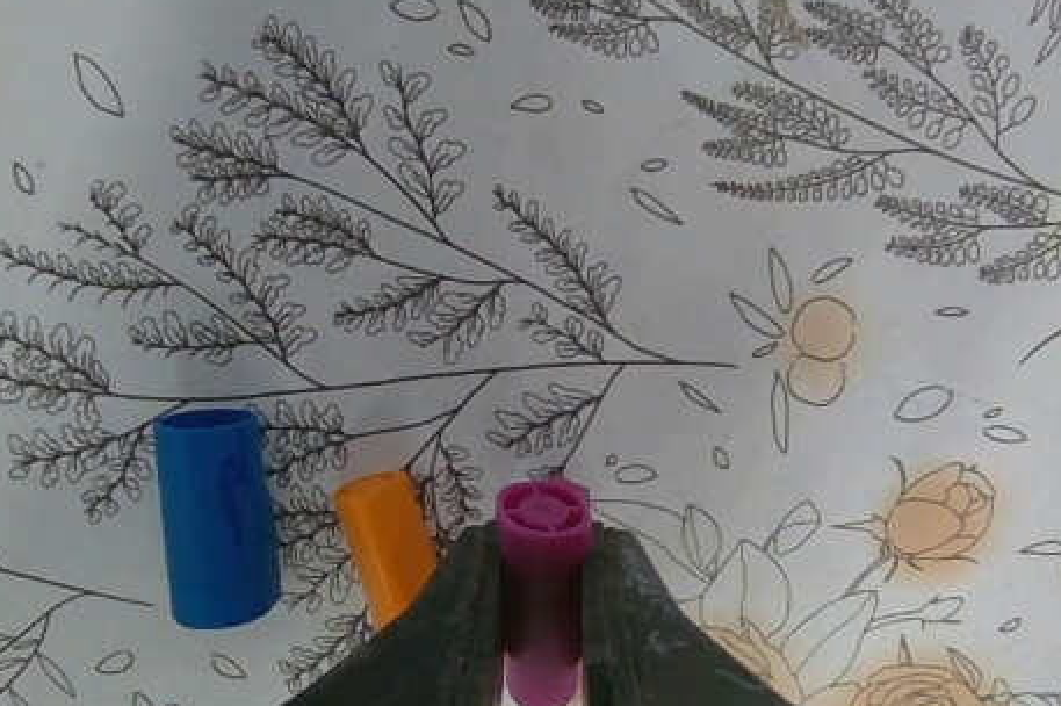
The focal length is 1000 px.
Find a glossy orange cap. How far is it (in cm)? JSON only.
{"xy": [379, 509], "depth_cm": 15.3}
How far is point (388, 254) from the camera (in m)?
0.15
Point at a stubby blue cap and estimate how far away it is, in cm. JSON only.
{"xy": [221, 553], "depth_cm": 14.7}
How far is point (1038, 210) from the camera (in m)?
0.16
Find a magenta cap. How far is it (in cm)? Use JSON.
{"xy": [542, 507], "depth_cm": 13.0}
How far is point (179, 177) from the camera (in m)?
0.15
